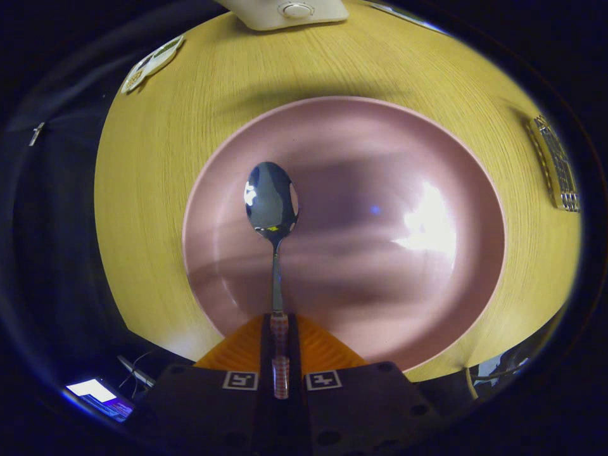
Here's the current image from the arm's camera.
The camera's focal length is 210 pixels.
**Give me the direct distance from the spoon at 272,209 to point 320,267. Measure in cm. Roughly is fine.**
Straight line: 5 centimetres.

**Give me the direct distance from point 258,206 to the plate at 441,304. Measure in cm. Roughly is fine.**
Straight line: 15 centimetres.

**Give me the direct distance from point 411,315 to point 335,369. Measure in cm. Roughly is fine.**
Straight line: 7 centimetres.

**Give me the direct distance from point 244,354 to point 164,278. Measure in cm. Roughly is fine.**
Straight line: 17 centimetres.

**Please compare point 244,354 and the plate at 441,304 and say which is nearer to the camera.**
Point 244,354, I think.

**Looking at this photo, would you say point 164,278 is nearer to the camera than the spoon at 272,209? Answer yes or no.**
No

